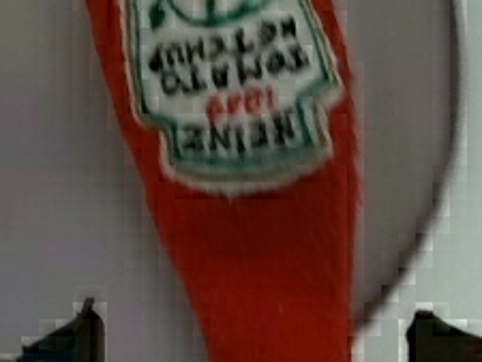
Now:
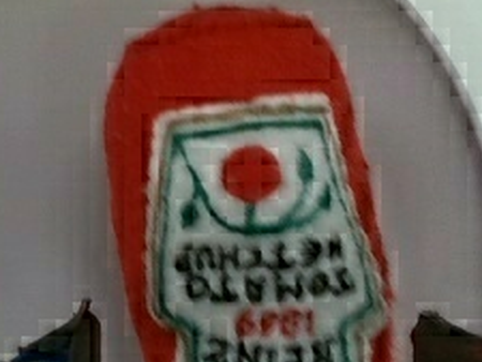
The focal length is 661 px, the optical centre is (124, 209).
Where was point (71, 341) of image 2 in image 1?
on the gripper
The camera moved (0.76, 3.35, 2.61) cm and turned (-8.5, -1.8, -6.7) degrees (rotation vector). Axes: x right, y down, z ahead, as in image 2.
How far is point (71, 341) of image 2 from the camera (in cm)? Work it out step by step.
Same point in image 1: it moves with the camera, so can't triangulate
Estimated depth ~ 13.4 cm
